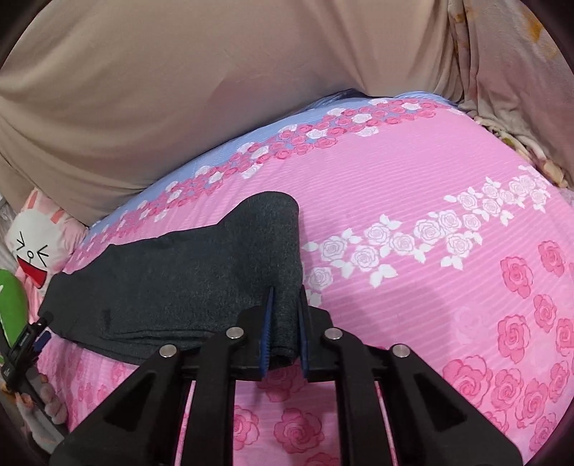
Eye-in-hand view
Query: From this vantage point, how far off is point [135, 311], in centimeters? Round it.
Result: Approximately 20 centimeters.
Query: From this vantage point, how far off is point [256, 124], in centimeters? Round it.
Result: Approximately 44 centimeters.
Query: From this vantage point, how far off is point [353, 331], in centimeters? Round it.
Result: Approximately 13 centimeters.
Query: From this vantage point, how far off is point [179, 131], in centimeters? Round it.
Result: Approximately 39 centimeters.
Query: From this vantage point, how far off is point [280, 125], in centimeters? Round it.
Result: Approximately 41 centimeters.
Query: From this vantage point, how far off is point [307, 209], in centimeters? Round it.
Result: Approximately 22 centimeters.
